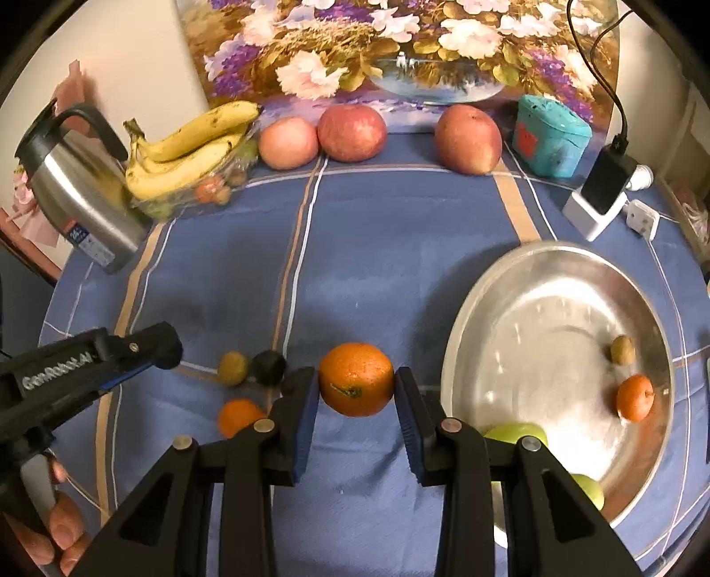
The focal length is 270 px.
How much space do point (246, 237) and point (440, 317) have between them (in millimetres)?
196

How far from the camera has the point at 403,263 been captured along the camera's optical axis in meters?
0.211

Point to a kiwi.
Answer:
[621, 349]

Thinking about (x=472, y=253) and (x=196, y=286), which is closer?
(x=472, y=253)

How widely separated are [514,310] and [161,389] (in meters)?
0.307

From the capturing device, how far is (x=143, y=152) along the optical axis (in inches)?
9.59

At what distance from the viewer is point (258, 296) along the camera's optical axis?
22.0 centimetres

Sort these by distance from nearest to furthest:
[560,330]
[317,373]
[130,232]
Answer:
1. [317,373]
2. [560,330]
3. [130,232]

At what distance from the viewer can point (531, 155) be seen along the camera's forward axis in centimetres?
23.2

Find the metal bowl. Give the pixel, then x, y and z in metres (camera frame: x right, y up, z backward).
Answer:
(555, 266), at (0.161, 0.030, -0.172)

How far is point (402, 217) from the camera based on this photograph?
23.2cm

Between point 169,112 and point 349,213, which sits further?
point 169,112

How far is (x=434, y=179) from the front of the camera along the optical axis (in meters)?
0.249

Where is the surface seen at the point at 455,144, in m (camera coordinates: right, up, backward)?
(0.099, 0.156, -0.218)

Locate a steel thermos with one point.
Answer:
(75, 191)

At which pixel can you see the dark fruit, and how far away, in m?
(268,366), 0.175 m

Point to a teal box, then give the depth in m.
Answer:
[550, 136], 0.188 m

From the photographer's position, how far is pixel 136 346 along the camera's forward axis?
0.106m

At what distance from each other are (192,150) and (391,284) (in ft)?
0.981

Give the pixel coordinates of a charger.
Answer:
(604, 191)

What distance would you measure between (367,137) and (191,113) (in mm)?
329

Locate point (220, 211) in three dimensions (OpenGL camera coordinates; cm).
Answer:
(-15.6, 11.0, -28.0)

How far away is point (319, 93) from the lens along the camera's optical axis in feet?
0.857
